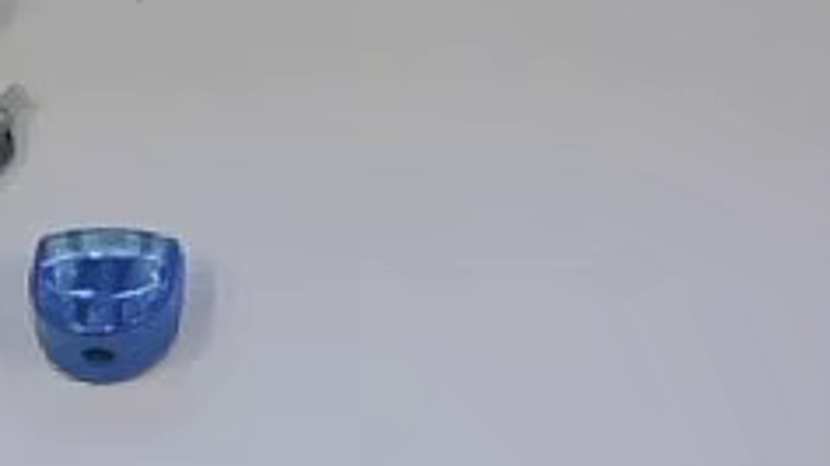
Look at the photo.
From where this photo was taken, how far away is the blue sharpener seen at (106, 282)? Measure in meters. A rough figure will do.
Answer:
0.43 meters
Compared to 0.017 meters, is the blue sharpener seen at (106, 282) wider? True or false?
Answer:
true
